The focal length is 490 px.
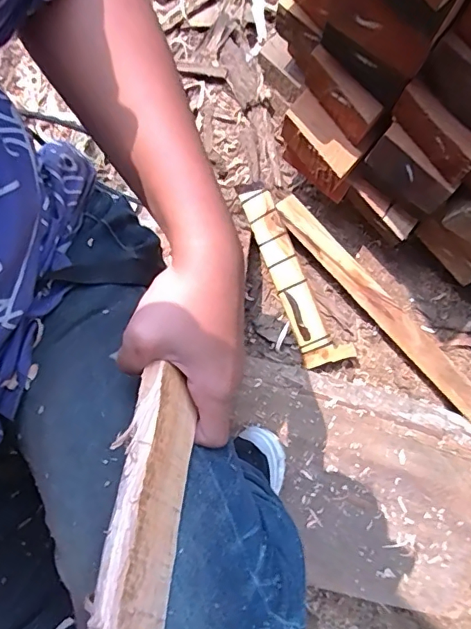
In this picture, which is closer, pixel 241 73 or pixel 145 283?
pixel 145 283

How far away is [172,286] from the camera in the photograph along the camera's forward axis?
302 mm

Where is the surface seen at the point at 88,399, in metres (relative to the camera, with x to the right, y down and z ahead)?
(-0.101, 0.061, 0.340)

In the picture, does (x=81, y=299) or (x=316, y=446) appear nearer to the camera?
(x=81, y=299)

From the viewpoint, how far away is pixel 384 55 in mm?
586

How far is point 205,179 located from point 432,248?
1.962 feet

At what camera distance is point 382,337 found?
2.822 feet

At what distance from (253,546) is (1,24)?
0.34m

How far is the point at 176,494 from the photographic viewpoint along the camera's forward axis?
291 millimetres

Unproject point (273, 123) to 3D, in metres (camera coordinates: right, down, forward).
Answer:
(0.074, -0.345, 0.933)

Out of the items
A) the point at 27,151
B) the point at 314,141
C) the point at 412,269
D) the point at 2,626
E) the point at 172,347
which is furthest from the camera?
the point at 412,269

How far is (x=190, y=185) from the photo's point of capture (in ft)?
1.02

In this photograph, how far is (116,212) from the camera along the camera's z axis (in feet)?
1.51

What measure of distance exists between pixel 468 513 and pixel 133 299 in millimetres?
649

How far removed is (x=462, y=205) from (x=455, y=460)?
394mm

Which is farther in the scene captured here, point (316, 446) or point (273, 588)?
point (316, 446)

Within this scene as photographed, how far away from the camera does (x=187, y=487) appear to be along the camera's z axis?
0.31m

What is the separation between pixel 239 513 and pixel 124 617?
0.361 ft

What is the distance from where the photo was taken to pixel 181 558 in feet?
0.91

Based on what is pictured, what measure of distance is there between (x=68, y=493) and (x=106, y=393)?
69mm

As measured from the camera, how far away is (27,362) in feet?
1.22

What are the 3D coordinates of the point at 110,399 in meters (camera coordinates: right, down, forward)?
(-0.086, 0.061, 0.338)

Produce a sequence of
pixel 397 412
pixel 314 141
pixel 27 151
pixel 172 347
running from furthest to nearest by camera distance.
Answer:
pixel 397 412 > pixel 314 141 > pixel 27 151 > pixel 172 347
